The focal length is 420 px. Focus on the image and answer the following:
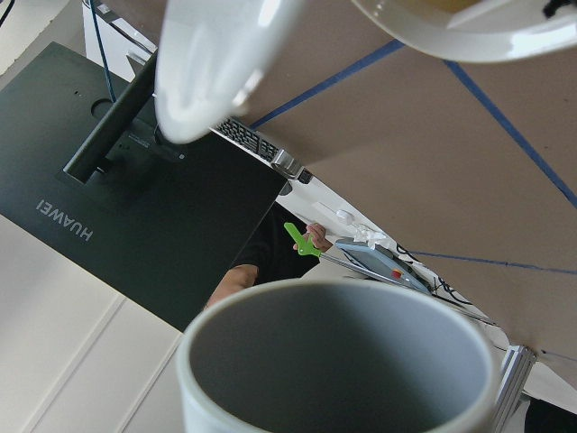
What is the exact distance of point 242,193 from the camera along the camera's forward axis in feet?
2.395

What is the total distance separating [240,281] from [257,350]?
1491mm

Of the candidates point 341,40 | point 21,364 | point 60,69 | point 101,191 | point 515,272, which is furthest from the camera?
point 21,364

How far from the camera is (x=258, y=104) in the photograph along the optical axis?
62.6 cm

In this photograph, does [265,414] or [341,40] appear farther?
[341,40]

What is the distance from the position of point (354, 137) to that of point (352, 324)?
440 millimetres

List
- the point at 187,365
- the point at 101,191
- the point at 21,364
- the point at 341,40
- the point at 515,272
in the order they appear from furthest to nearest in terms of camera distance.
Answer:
the point at 21,364, the point at 101,191, the point at 515,272, the point at 341,40, the point at 187,365

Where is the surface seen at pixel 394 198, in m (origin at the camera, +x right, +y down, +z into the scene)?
(0.164, -0.027, 0.653)

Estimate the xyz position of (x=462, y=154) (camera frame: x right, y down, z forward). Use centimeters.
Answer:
(19.0, -6.6, 45.6)

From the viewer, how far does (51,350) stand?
7.396 feet

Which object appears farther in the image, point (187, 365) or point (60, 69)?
point (60, 69)

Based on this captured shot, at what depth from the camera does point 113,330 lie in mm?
2388

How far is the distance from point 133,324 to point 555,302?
227.3cm

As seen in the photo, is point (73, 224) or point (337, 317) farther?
point (73, 224)

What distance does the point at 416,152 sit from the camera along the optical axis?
1.660 feet

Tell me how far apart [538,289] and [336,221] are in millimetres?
681

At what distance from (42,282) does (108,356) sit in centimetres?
55.1

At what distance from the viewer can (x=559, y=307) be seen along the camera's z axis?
67.3cm

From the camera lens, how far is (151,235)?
0.693 meters

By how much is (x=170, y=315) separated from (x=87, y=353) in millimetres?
2007

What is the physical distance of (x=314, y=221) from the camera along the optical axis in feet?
4.689

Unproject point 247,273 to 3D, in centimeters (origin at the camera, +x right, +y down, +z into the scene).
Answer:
(-16.4, 22.8, 161.9)

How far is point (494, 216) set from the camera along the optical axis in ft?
1.753
